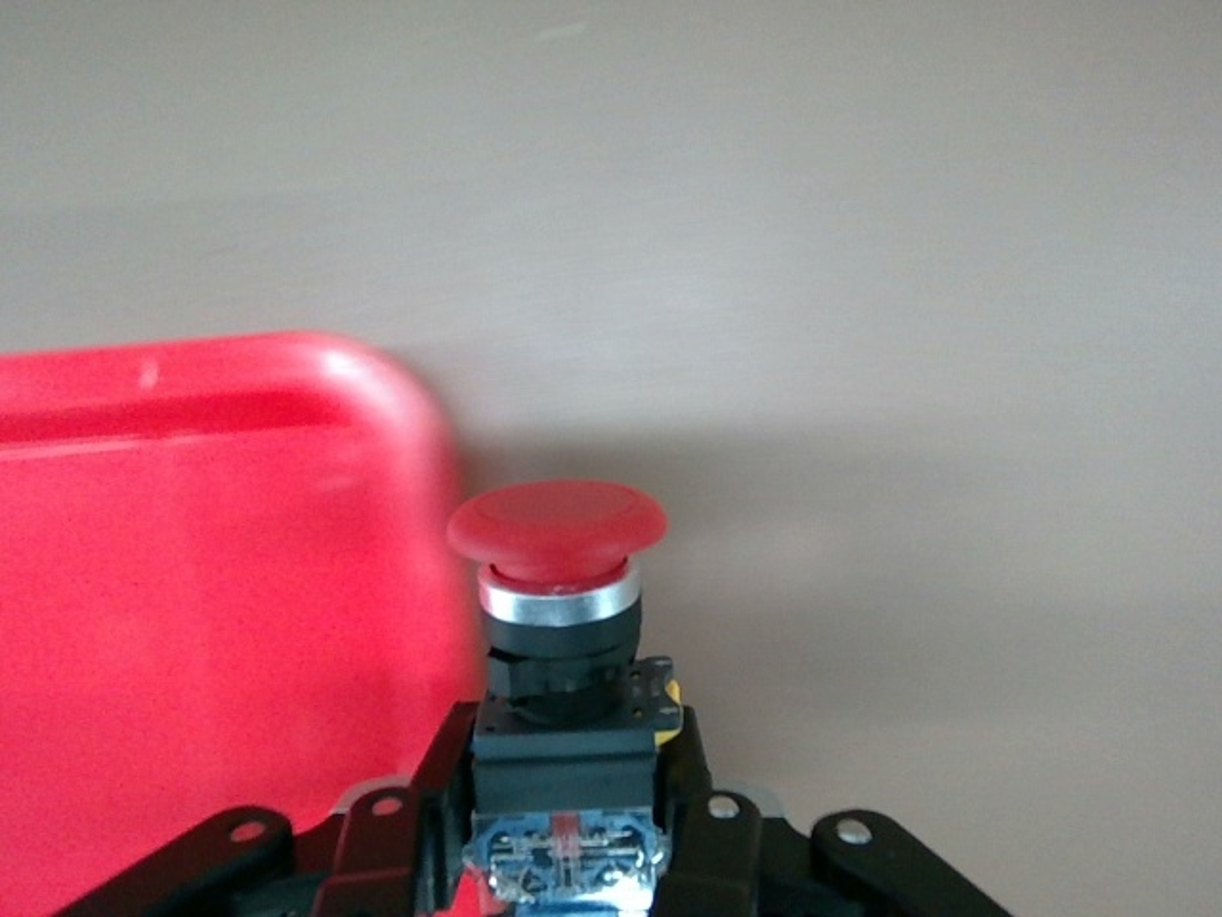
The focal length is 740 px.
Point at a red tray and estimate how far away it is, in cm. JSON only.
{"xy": [239, 621], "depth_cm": 21.9}
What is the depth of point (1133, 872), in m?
0.236
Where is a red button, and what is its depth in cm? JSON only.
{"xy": [545, 533], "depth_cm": 12.8}
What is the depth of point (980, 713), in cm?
23.0
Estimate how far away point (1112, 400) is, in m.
0.223
